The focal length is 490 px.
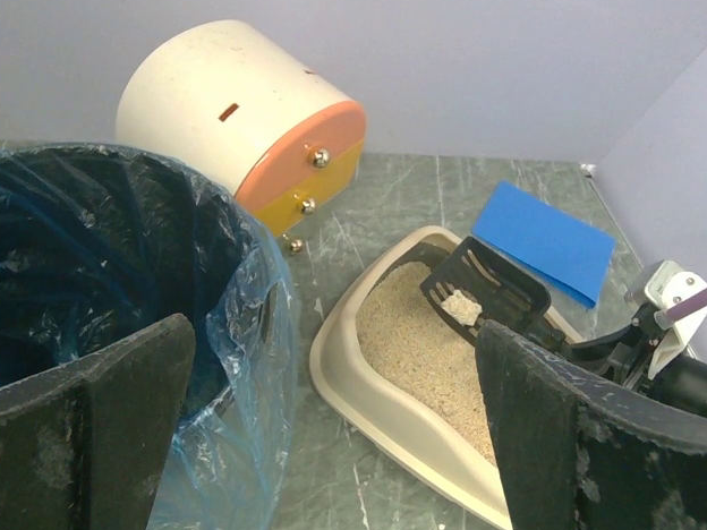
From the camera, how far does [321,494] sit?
0.522 meters

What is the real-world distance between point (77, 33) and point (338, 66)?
0.323 metres

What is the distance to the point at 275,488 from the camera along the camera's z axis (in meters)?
0.283

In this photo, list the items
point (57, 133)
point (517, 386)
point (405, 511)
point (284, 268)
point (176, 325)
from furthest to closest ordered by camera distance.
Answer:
point (57, 133) → point (405, 511) → point (284, 268) → point (176, 325) → point (517, 386)

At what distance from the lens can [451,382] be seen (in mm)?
626

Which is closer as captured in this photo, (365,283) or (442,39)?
(365,283)

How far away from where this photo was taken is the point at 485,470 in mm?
488

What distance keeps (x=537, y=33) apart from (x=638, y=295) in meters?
0.510

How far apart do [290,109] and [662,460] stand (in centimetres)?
44.6

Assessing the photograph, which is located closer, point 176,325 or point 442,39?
point 176,325

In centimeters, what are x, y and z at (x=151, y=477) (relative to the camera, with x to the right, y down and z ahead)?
(-4.9, 5.2, 11.8)

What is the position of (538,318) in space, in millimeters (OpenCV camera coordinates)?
(188, 55, 496)

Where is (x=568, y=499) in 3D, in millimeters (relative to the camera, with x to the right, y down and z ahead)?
(38, 42, 86)

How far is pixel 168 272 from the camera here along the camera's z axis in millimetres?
412

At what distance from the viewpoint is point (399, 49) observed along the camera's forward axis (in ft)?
2.238

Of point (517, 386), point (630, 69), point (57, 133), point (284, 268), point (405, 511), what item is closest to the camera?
point (517, 386)

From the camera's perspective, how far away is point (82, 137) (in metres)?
0.687

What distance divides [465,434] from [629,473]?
56.0 centimetres

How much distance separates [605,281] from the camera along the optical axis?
825mm

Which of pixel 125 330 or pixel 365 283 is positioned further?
pixel 365 283

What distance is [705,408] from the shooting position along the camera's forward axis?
36.0cm

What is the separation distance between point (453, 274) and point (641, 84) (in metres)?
0.595

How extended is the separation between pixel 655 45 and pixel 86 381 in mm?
944
